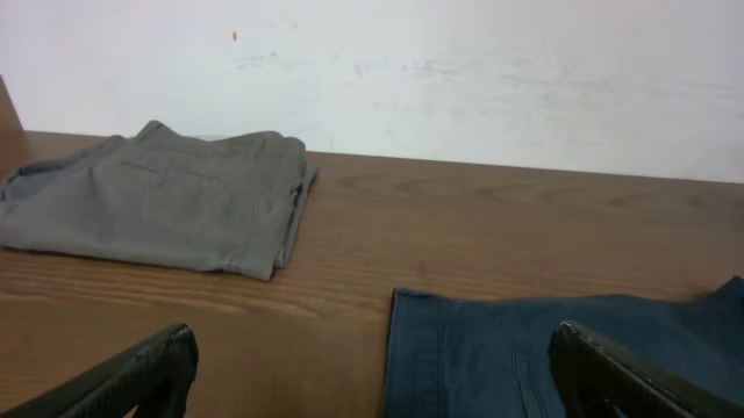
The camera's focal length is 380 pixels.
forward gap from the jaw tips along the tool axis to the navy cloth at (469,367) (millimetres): 132
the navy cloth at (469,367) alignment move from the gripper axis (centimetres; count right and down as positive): [7.2, 16.0]
